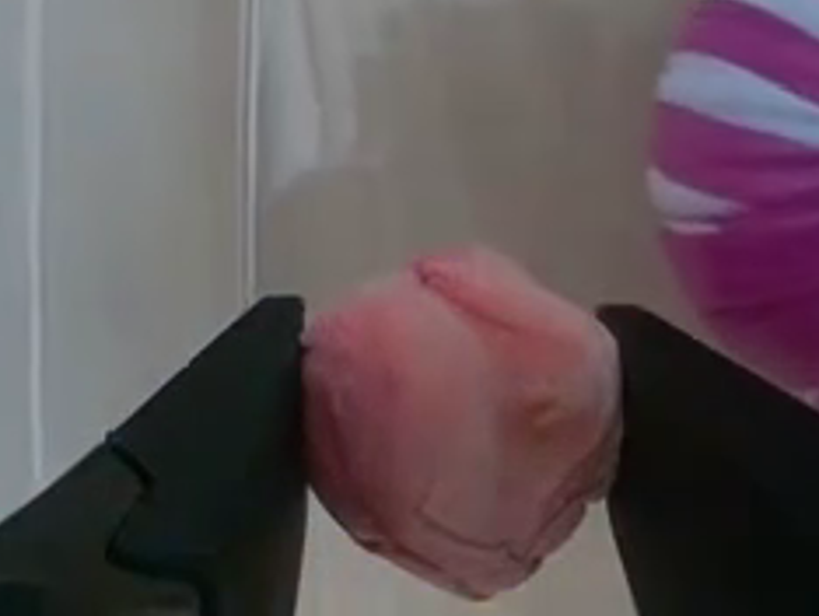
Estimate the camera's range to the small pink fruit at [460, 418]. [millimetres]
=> 88 mm.
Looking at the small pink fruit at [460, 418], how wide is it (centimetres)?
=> 2.7 cm.
